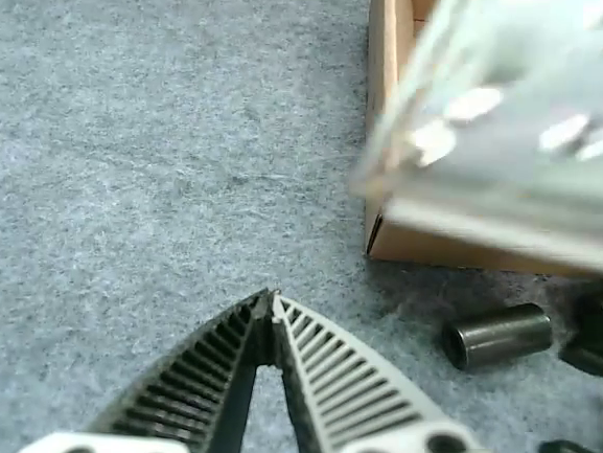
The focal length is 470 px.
What's the depth to pixel [224, 205], in centimeters? From the lens, pixel [224, 205] is about 20.7 cm away.
is pixel [115, 321] further away than 7.5 cm from cam
Answer yes or no. yes
Which is closer to the camera if you compare pixel [273, 38] and pixel [37, 369]? Of pixel [273, 38] and pixel [37, 369], the camera is closer to pixel [37, 369].
Now find how far pixel [224, 205] is from pixel [273, 38]. Measure in centimeters. As the crow flies, pixel [273, 38] to pixel [224, 205] is 11.0 cm.
For my depth test, please say which of pixel [180, 258] and pixel [401, 228] is the farther object. Measured from the camera, the farther of pixel [180, 258] and pixel [401, 228] is pixel [180, 258].
Find the distance between pixel [528, 378] and the camera. Measure in centimeters. From the viewpoint of this photo, pixel [528, 378] is 17.4 cm away.
Distance, pixel [180, 258] to pixel [115, 321], in centimeters? The estimated distance from pixel [115, 321] to pixel [180, 258] is 3.4 cm.
